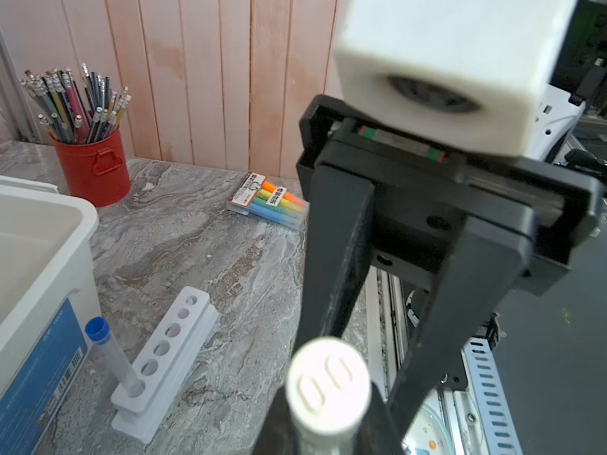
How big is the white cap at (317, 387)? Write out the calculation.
Physical span ≈ 1.5 cm
Edges: (286, 387), (370, 387)
Apparent span = 370 - 286 = 84 px
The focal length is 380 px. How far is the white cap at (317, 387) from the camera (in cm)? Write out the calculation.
Depth = focal length * physical span / apparent span = 380 * 1.5 / 84 = 6.8 cm
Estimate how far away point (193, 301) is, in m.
0.473
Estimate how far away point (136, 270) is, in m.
0.541
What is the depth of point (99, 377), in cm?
43.3
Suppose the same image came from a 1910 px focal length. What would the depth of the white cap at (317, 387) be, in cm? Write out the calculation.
Depth = focal length * physical span / apparent span = 1910 * 1.5 / 84 = 34.1 cm
